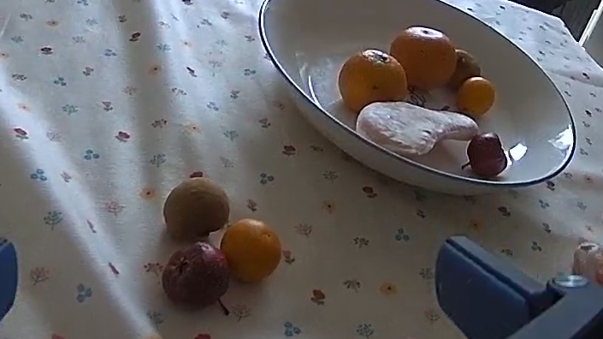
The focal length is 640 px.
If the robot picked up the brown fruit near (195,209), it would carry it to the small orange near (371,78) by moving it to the right in the frame.
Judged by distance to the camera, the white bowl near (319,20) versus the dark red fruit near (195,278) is farther.
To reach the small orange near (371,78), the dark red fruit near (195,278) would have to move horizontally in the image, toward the right.
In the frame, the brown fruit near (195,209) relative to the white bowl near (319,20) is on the left.
